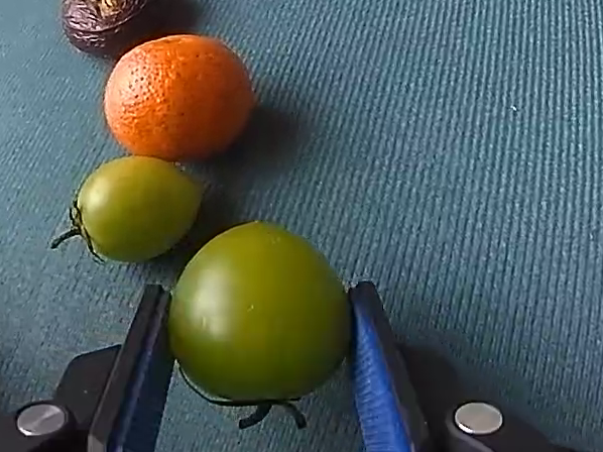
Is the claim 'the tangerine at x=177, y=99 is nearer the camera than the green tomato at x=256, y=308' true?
No.

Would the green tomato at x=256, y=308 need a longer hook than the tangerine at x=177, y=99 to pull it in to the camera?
No.

